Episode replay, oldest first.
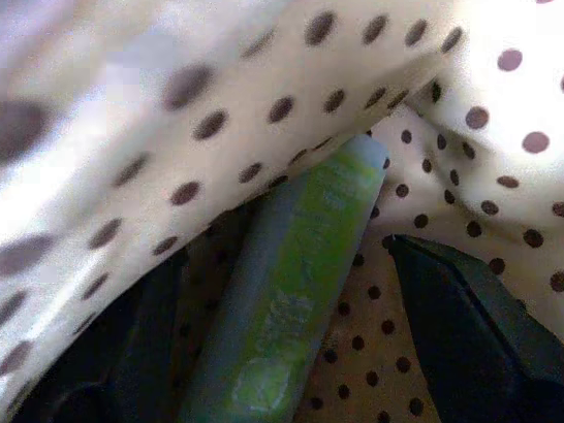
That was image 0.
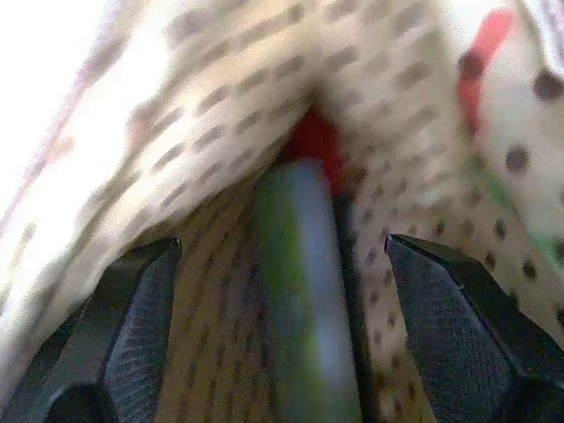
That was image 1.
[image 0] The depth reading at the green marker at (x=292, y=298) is 9.1cm.
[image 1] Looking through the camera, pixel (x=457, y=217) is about 10.2cm away.
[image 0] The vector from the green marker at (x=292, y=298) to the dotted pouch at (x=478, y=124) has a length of 5.3cm.
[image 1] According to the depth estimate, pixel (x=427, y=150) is 10.1cm from the camera.
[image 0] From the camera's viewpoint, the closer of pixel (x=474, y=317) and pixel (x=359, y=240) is pixel (x=474, y=317).
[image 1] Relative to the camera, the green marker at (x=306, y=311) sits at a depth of 11.8cm.
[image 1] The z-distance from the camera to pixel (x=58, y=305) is 6.9cm.
